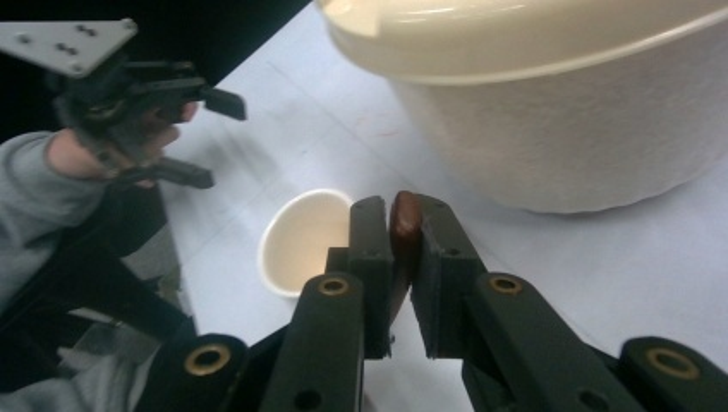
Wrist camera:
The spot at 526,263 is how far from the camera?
About 206 millimetres
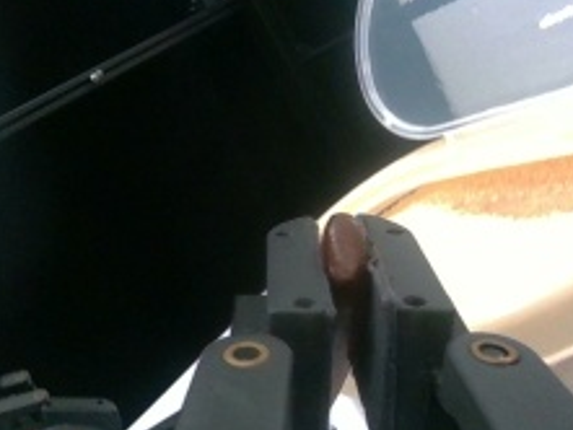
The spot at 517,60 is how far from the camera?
About 286 millimetres
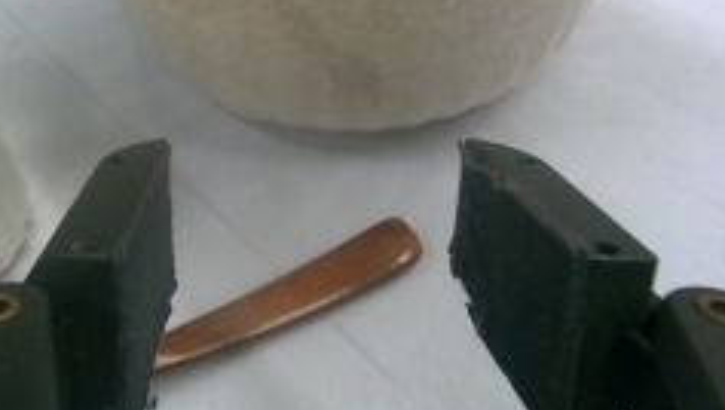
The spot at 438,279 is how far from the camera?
About 197 millimetres
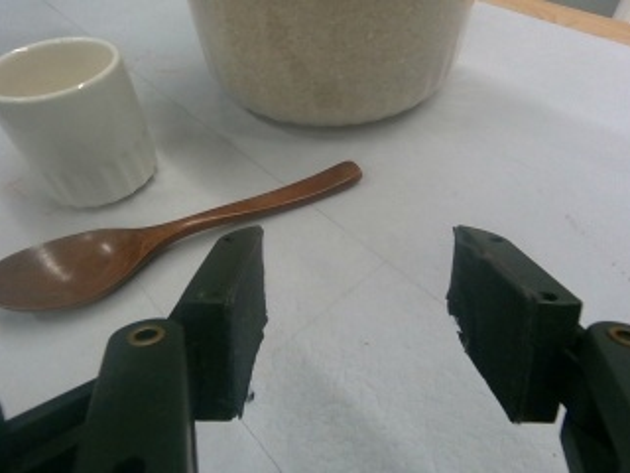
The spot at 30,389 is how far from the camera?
About 167 millimetres
